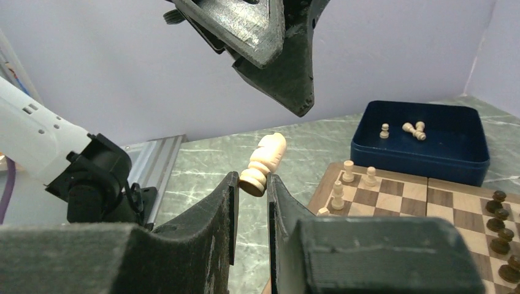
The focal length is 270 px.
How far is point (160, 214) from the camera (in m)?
0.432
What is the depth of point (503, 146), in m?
0.458
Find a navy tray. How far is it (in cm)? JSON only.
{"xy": [457, 162], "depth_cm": 35.5}
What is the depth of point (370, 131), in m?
0.541
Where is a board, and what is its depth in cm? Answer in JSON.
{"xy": [406, 195], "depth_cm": 36.0}
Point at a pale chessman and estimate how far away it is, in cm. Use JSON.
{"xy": [268, 154], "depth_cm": 14.5}
